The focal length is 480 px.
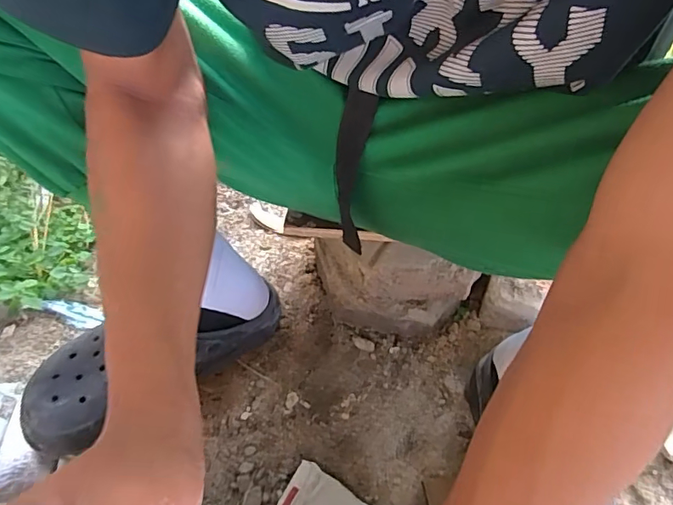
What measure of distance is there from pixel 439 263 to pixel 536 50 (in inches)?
13.24

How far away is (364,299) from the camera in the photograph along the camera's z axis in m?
0.57

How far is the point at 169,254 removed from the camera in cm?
28.0

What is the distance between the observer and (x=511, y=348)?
1.613 feet

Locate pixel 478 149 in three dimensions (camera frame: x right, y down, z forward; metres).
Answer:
(0.094, -0.067, 0.302)

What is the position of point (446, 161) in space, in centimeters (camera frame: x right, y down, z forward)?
(7.7, -6.3, 32.3)

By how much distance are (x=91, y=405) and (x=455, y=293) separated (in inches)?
15.04

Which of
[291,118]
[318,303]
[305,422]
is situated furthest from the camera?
[318,303]

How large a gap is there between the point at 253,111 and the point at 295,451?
34.8cm

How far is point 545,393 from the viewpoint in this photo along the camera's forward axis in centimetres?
19.6

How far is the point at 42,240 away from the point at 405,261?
46.7 centimetres

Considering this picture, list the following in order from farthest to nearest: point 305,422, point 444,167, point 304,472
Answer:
point 305,422, point 304,472, point 444,167

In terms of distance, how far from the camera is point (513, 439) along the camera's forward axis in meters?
0.21

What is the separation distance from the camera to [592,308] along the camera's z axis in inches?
7.11

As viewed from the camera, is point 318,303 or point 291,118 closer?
point 291,118

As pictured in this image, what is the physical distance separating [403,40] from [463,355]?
392mm

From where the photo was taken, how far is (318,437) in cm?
52.9

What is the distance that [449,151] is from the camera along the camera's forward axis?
31.9 cm

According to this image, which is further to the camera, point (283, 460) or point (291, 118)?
point (283, 460)

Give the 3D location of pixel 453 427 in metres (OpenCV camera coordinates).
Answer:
(0.128, 0.186, 0.523)

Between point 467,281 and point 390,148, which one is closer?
point 390,148

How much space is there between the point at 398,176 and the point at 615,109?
6.25 inches

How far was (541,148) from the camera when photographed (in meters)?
0.27
